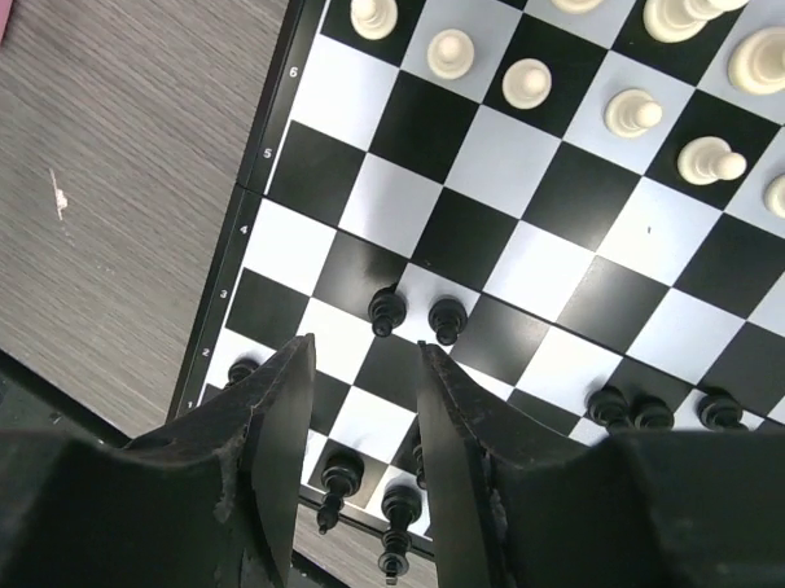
Would the small black-and-white checked chessboard at [599, 270] have to move left to line up with the gripper?
yes
In camera-relative terms, what left/right, up/down and forward/back movement carries the white pawn at [709, 162] to the position of the small black-and-white checked chessboard at [599, 270]?
left: 2.4 centimetres, down: 3.4 centimetres, forward: 2.8 centimetres
